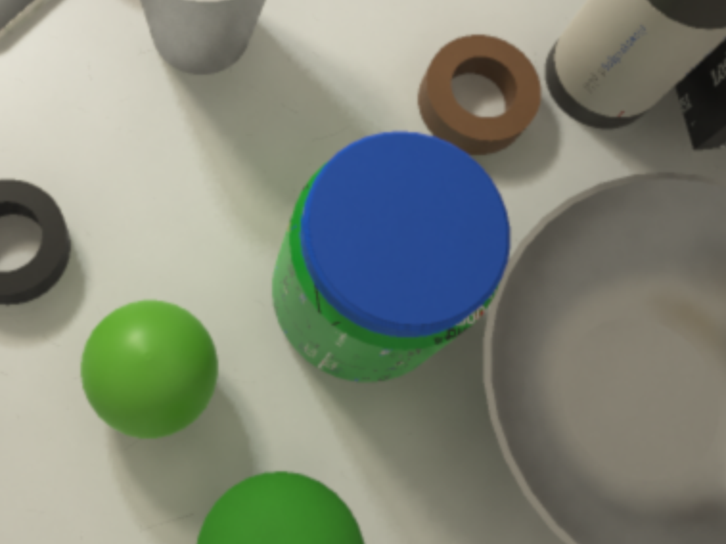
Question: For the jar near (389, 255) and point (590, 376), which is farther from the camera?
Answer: point (590, 376)

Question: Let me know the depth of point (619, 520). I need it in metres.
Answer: 0.447

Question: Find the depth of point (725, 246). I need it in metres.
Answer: 0.470

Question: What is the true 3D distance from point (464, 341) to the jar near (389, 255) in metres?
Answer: 0.117

